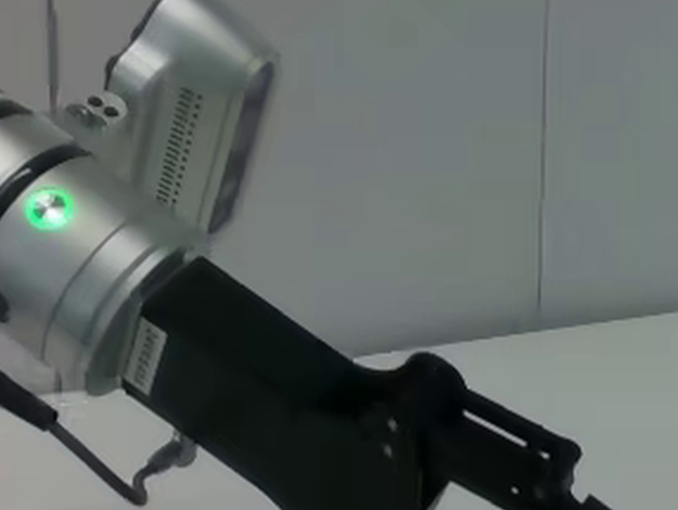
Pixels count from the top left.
- Tell me if the point at x=612, y=226 is nearer to the camera than 900 mm. Format: JSON
- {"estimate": false}
- what is distance of the point at x=487, y=48 to the camera
Answer in mm. Format: JSON
- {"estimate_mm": 1023}
- From where this photo was taken, how far away is the point at x=352, y=103? Answer in mm. Format: JSON
- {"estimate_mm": 967}
